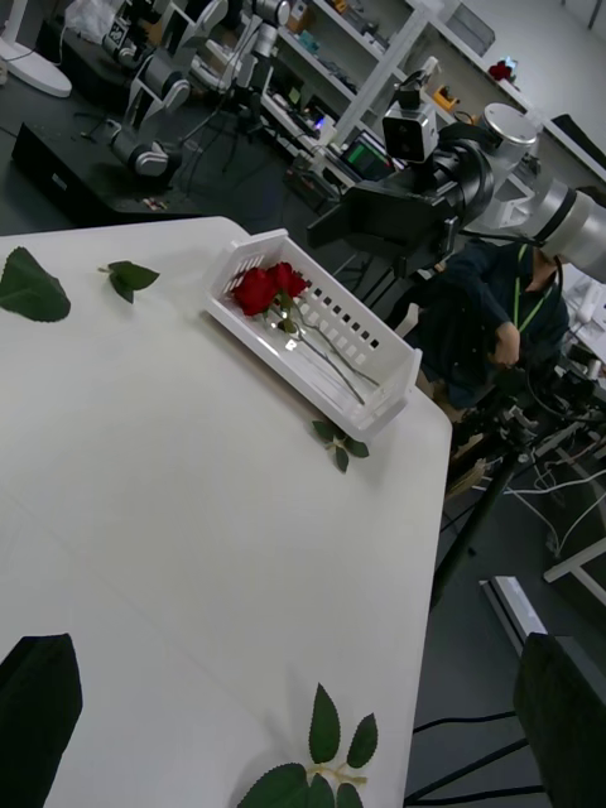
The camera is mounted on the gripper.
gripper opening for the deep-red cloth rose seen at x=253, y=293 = 6.0 centimeters.
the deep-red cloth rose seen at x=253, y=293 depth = 83.7 centimeters.
